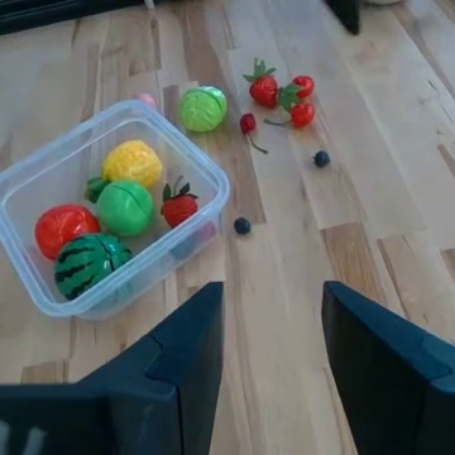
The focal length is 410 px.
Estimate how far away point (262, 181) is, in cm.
41.0
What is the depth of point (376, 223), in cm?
36.6
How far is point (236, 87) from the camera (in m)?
0.50
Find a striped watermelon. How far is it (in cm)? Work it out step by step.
Location: (95, 253)
Edges: (56, 281), (118, 239)
Size in the image = sqrt((118 - 56)^2 + (281 - 239)^2) = 75 px
Actual size ≈ 5.6 cm
Distance from the camera = focal length * actual size / size in the image = 410 * 5.6 / 75 = 30.6 cm
